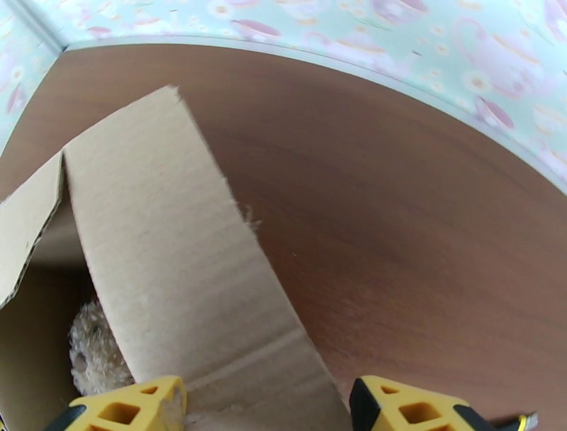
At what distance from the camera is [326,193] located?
0.264 meters

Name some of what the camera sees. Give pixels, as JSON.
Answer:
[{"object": "fuzzy tan plush", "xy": [92, 347]}]

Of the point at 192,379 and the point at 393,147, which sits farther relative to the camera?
the point at 393,147

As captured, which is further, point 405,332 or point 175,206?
point 405,332

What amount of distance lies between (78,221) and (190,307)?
0.060 metres

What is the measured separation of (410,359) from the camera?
228mm

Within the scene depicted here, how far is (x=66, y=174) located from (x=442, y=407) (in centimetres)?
16.7

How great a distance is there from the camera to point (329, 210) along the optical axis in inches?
10.26

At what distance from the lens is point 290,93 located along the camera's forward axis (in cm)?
28.8

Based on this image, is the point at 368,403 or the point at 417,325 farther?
the point at 417,325

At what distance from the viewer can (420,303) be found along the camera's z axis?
23.7cm

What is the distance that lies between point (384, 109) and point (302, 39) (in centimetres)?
13.9

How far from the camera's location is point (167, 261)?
0.320ft

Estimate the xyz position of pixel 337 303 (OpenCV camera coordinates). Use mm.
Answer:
(55, 56, 245)

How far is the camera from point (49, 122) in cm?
33.3

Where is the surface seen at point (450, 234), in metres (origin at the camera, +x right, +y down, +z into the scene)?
(0.168, -0.003, 0.244)

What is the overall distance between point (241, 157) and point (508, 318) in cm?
32.2

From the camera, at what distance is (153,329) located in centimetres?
9.1
